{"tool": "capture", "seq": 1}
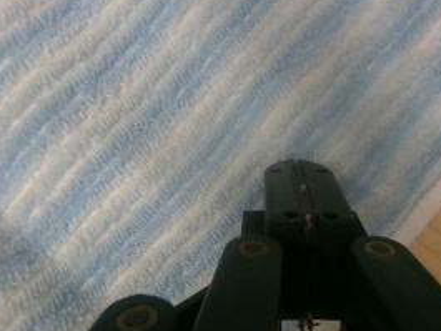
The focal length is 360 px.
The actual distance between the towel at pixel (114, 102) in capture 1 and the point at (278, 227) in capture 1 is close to 6.6 centimeters.
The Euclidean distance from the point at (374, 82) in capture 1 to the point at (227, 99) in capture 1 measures 4.7 centimeters.
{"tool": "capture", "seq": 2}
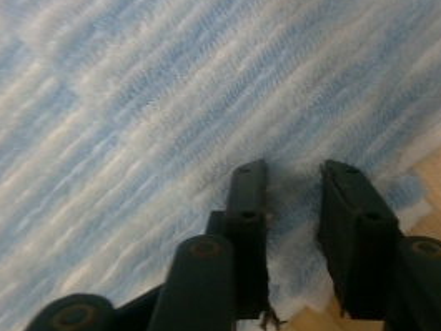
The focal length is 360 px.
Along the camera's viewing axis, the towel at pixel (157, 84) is 10.0 centimeters out.
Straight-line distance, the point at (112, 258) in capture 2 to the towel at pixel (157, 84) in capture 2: 5.2 centimeters.
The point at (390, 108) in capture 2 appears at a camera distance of 11.1 centimeters.
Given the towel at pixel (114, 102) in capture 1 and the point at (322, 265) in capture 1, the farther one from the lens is the towel at pixel (114, 102) in capture 1.
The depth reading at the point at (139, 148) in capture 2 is 10.3 centimeters.
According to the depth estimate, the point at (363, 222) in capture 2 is 7.0 centimeters from the camera.
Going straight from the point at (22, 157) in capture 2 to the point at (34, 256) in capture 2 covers 2.9 centimeters.
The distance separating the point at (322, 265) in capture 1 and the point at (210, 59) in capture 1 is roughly 7.0 centimeters.
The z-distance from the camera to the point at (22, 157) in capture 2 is 10.6 centimeters.
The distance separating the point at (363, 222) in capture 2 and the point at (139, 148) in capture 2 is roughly 6.3 centimeters.
